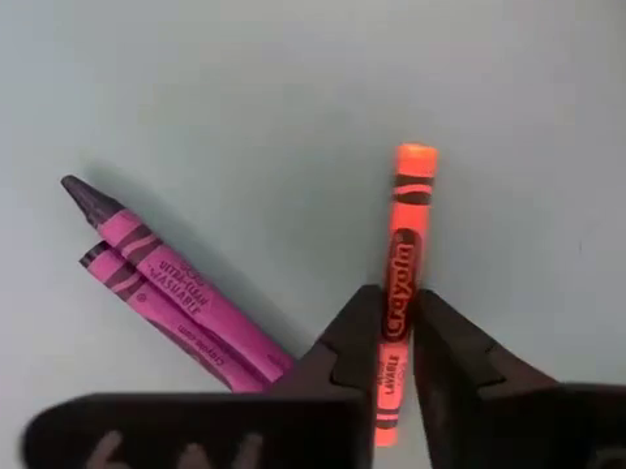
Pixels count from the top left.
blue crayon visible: NO
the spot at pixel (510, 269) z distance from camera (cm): 10.1
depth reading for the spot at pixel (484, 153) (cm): 9.5
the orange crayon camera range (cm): 10.1
